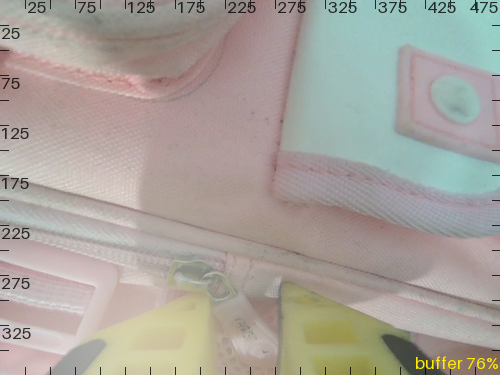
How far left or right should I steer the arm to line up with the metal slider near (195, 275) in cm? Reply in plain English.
1.4 centimeters to the left to line up with the metal slider near (195, 275).
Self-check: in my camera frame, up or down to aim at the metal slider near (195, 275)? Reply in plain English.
Should be up.
